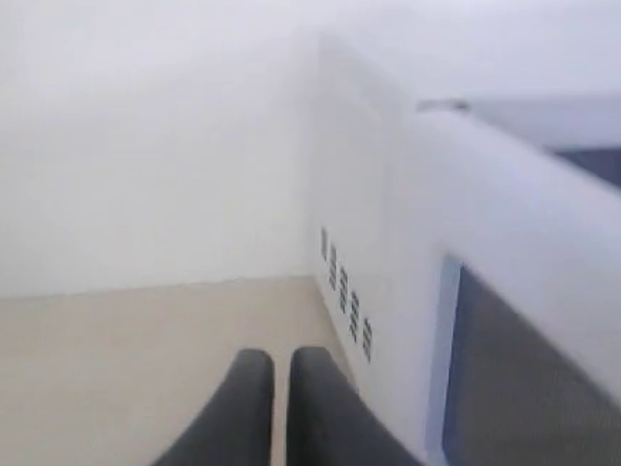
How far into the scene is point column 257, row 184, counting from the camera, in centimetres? 61.9 cm.
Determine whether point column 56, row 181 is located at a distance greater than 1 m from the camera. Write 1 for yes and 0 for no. 0
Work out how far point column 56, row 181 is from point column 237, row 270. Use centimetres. 17.7 cm.
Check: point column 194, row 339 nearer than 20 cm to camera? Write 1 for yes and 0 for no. 0
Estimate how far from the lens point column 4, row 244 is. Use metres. 0.601 m.
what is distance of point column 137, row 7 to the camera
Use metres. 0.546 m.
